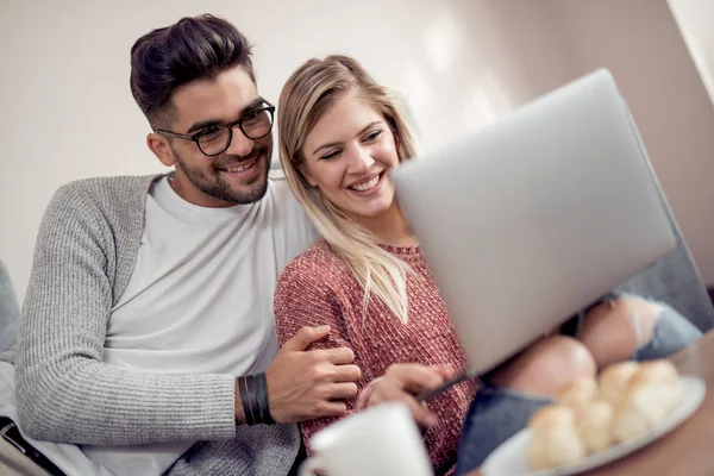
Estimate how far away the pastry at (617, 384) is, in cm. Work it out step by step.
Endpoints: (629, 361), (603, 400)
Actual size ~ 4.7 cm
Size in the image = sqrt((629 - 603)**2 + (400 - 361)**2) = 47 px
Focal length ~ 750 px
Distance = focal length * actual size / size in the image = 750 * 4.7 / 47 = 75.0 cm
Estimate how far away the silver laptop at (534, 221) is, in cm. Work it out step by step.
Endpoints: (430, 271), (651, 166)
Actual size ~ 24.8 cm
Size in the image = sqrt((651 - 430)**2 + (271 - 166)**2) = 245 px
Distance = focal length * actual size / size in the image = 750 * 24.8 / 245 = 75.9 cm
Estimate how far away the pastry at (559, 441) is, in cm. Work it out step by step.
Endpoints: (556, 404), (556, 467)
Actual size ~ 5.9 cm
Size in the image = 467 - 404 = 63 px
Distance = focal length * actual size / size in the image = 750 * 5.9 / 63 = 70.2 cm
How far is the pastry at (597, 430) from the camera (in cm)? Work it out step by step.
Endpoints: (594, 400), (594, 453)
Actual size ~ 4.9 cm
Size in the image = 453 - 400 = 53 px
Distance = focal length * actual size / size in the image = 750 * 4.9 / 53 = 69.3 cm
